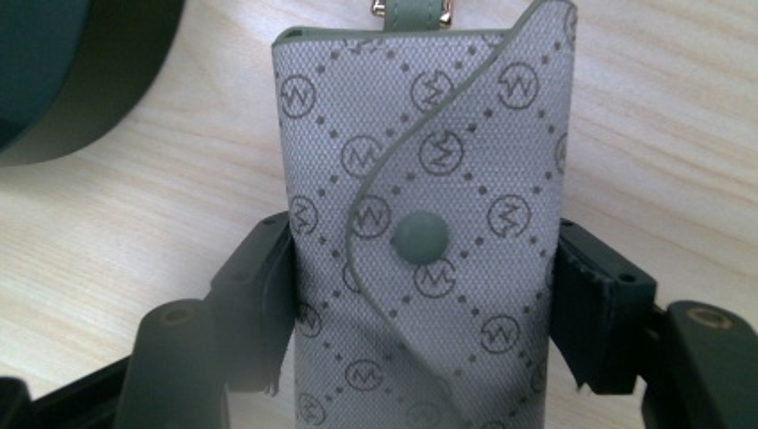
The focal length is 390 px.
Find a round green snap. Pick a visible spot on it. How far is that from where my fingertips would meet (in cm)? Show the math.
Where the fingertips would meet: at (408, 244), depth ≈ 11.2 cm
Round green snap: at (421, 240), depth ≈ 7.5 cm
Ahead = object depth - fingertip depth = 7.5 - 11.2 = -3.7 cm
Right of the fingertips ≈ -0.1 cm
Down from the fingertips ≈ -0.3 cm
Straight-line distance = √(ahead² + right² + down²) = √((-3.7)² + (-0.1)² + (-0.3)²) = 3.7 cm
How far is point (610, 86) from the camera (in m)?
0.11
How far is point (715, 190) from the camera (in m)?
0.11
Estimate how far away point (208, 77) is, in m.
0.12
